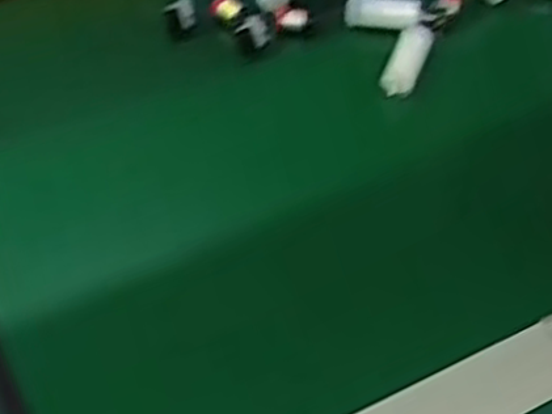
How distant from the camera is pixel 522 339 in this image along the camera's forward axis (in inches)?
20.50

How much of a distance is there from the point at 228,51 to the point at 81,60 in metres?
0.10

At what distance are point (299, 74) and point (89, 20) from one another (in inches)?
6.24

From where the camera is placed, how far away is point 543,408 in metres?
0.50

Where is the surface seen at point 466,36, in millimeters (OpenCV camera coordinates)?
(138, -124, 712)

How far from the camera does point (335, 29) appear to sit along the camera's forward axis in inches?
27.51

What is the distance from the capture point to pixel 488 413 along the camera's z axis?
500mm

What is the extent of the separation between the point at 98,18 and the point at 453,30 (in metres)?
0.25

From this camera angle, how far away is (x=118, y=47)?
27.19 inches

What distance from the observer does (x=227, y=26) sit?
689 mm

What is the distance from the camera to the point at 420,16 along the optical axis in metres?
0.69

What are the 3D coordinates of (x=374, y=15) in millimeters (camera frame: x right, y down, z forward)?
(69, -135, 693)

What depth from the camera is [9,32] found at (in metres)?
0.70

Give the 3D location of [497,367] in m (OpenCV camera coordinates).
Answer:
(0.117, 0.085, 0.512)

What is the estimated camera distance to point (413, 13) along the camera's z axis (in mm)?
691

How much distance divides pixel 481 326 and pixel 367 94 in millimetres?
188

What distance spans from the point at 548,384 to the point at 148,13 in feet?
1.26

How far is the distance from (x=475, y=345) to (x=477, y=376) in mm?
27
